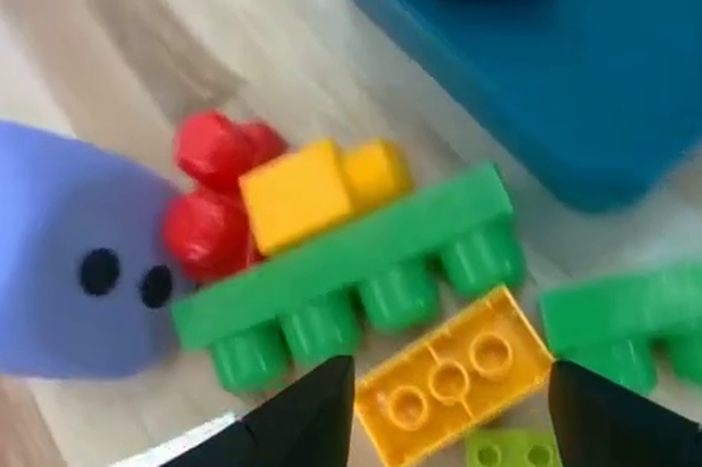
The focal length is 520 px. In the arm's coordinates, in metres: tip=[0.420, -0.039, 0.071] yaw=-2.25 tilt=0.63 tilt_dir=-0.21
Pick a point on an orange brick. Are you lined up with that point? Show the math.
Orange brick: at (472, 368)
Spot straight below the gripper: (495, 384)
Error right in the picture ~ -0.008 m
Error up in the picture ~ 0.005 m
Picture right, in the arm's axes = (cos(yaw), sin(yaw)) = (cos(-2.25), sin(-2.25)) = (-0.628, -0.778)
Picture up, in the arm's axes = (-sin(yaw), cos(yaw)) = (0.778, -0.628)
Move = error right * picture right + error up * picture up = -0.008 * (-0.628, -0.778) + 0.005 * (0.778, -0.628) = (0.009, 0.003) m
Goal = tip + move = (0.420, -0.039) + (0.009, 0.003) = (0.429, -0.036) m
Distance to move = sqrt(0.009**2 + 0.003**2) = 0.009 m
Lined up (within 0.02 m)? 0.009 < 0.02, so yes
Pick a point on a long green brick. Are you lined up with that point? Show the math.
Long green brick: at (461, 205)
Spot straight below the gripper: (495, 384)
Error right in the picture ~ -0.008 m
Error up in the picture ~ 0.056 m
Picture right, in the arm's axes = (cos(yaw), sin(yaw)) = (cos(-2.25), sin(-2.25)) = (-0.628, -0.778)
Picture up, in the arm's axes = (-sin(yaw), cos(yaw)) = (0.778, -0.628)
Move = error right * picture right + error up * picture up = -0.008 * (-0.628, -0.778) + 0.056 * (0.778, -0.628) = (0.049, -0.029) m
Goal = tip + move = (0.420, -0.039) + (0.049, -0.029) = (0.469, -0.068) m
Distance to move = sqrt(0.049**2 + (-0.029)**2) = 0.057 m
Lined up (within 0.02 m)? 0.057 >= 0.02, so no
